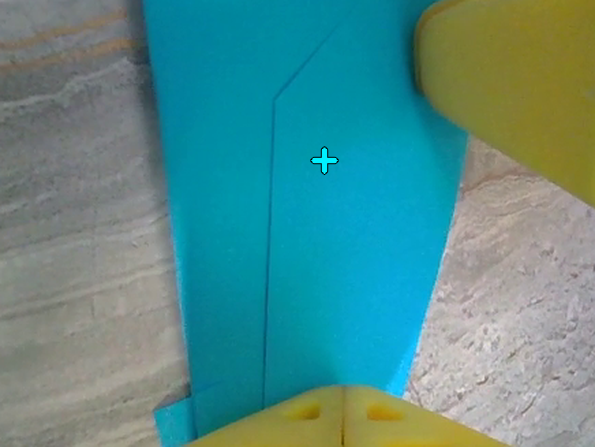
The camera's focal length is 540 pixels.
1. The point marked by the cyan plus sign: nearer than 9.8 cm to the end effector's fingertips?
Yes
